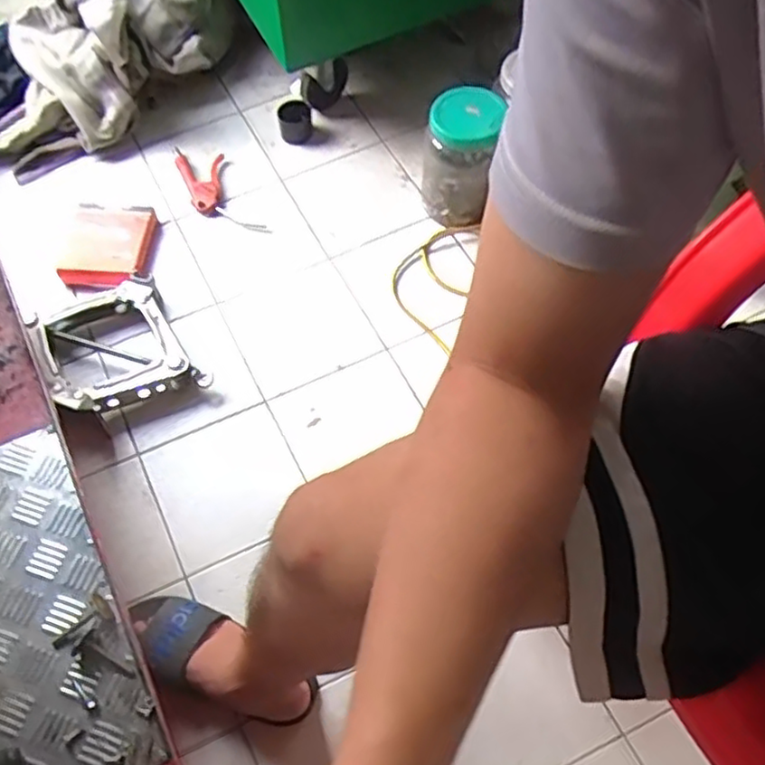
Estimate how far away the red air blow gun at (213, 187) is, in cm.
116.9
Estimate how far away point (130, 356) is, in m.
0.998
